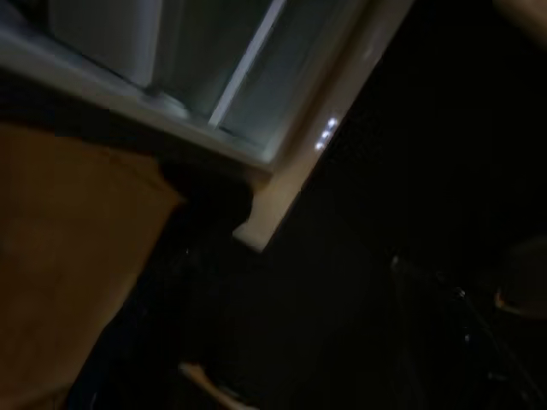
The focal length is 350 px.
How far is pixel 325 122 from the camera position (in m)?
0.704

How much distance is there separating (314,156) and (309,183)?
0.179ft

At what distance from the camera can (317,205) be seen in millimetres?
715

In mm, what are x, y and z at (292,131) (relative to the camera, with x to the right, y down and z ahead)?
(31, -139, 664)

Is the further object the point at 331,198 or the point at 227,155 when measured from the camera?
the point at 331,198

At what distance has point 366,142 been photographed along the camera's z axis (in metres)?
0.693

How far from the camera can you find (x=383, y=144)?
2.252 ft

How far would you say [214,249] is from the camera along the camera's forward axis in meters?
0.761

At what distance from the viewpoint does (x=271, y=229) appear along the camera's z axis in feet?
2.410

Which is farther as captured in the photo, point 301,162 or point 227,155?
point 301,162

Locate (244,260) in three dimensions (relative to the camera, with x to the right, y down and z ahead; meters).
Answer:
(-0.069, 0.120, 0.749)

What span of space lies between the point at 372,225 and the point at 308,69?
320 mm

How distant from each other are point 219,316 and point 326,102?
0.509 metres

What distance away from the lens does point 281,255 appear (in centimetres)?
73.3

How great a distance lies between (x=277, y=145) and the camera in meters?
0.640

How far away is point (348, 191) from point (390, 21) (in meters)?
0.340

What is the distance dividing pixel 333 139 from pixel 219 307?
435 millimetres

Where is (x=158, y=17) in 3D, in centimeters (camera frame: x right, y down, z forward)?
(-11.6, -18.4, 34.2)

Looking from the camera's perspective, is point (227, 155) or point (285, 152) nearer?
point (227, 155)

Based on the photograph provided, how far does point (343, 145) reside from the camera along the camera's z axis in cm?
70.2

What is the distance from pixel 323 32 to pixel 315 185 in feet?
0.927
